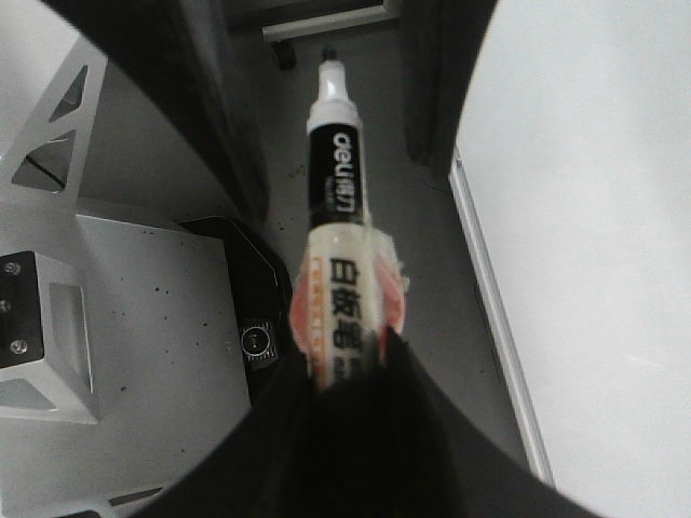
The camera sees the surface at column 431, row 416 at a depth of 0.083 metres.
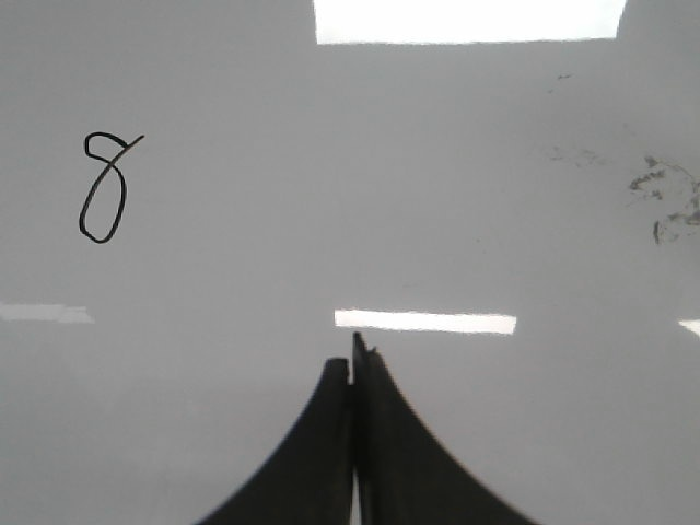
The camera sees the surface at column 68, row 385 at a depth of 0.343 metres.
